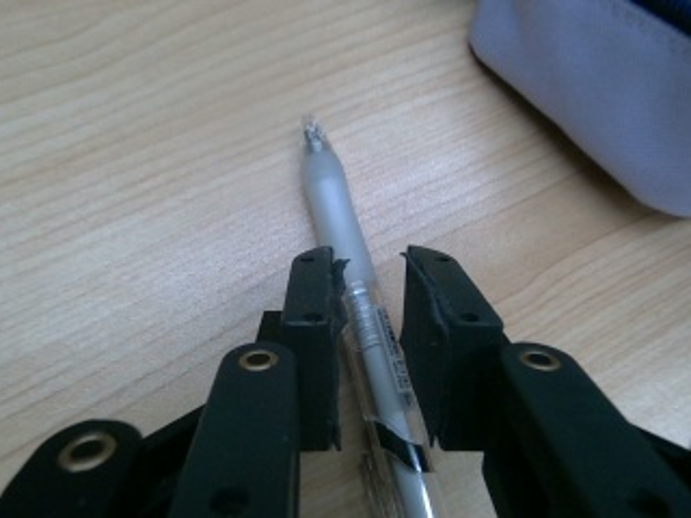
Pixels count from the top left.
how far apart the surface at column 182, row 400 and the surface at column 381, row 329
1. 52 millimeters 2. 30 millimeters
1. 52 millimeters
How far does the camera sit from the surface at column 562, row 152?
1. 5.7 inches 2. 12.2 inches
1. 5.7 inches
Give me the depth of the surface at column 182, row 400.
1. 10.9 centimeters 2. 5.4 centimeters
1. 10.9 centimeters
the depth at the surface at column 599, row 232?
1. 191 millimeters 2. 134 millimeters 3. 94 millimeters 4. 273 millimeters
2. 134 millimeters
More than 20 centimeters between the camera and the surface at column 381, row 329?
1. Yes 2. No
2. No
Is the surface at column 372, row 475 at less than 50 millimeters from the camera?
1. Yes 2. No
2. No
